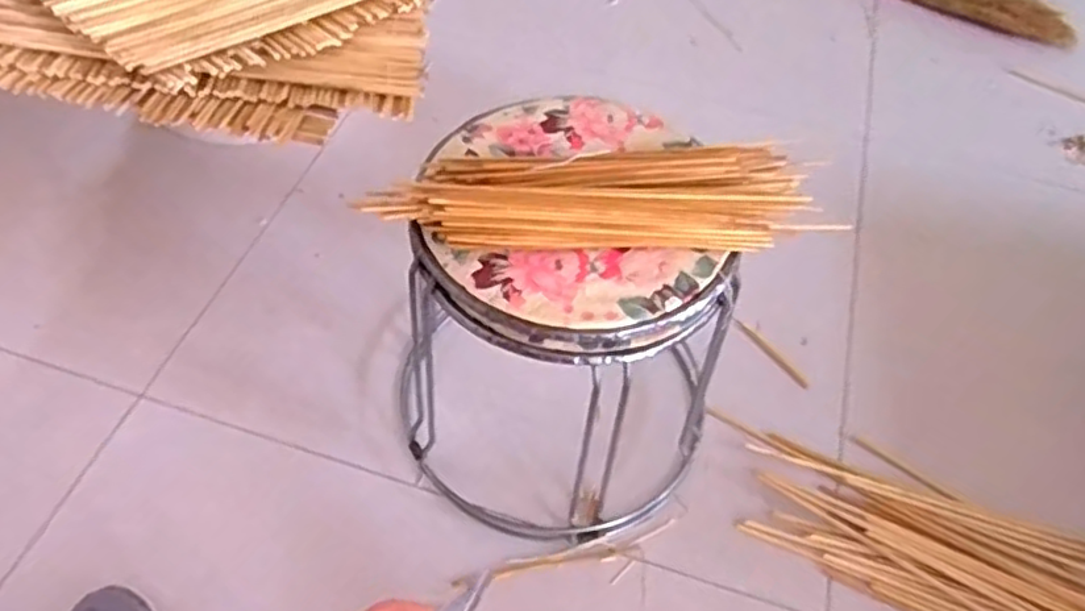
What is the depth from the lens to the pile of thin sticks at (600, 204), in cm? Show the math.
Opposite edges: (358, 198), (811, 198)
Real size across the view: about 38.1 cm
Size in the image = 811 - 358 = 453 px
Focal length: about 780 px
Distance = focal length * real size / size in the image = 780 * 38.1 / 453 = 65.6 cm
